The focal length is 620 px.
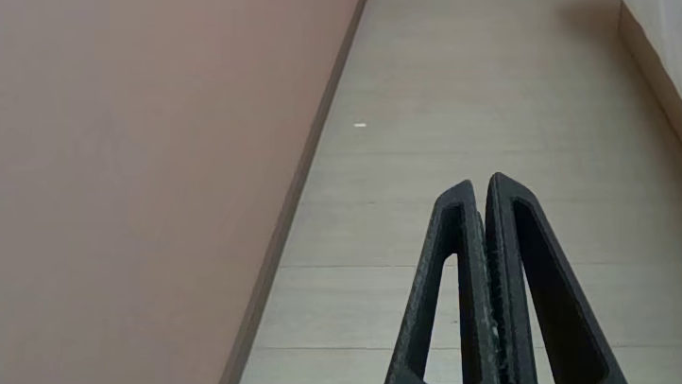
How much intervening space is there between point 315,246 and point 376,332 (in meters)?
0.25

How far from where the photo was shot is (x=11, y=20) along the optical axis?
1.767 feet

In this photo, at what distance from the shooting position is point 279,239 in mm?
1178

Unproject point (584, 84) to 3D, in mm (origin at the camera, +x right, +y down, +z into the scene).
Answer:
(653, -288, 1587)

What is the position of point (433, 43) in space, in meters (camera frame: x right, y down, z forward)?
(0.291, -0.459, 1.909)

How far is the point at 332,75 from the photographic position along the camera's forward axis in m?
1.70

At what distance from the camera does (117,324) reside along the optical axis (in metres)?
0.67

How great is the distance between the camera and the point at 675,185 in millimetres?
1203

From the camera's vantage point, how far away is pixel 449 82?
168.0cm

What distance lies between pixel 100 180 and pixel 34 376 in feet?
0.65

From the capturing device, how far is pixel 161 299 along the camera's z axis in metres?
0.76

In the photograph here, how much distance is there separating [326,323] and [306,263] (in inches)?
6.22

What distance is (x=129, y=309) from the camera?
0.69m

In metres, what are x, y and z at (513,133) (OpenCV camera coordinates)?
(0.415, -0.139, 1.441)

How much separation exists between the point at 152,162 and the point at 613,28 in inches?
63.06

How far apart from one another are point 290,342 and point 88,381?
0.43 m

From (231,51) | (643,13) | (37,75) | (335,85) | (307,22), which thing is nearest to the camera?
(37,75)

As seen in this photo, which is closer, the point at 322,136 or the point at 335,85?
the point at 322,136

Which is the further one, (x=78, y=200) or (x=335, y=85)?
(x=335, y=85)

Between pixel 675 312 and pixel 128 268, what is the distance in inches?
32.58

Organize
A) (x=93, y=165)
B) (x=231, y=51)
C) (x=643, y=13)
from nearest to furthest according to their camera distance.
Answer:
(x=93, y=165) < (x=231, y=51) < (x=643, y=13)

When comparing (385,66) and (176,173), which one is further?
(385,66)

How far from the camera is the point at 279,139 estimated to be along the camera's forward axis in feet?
4.03
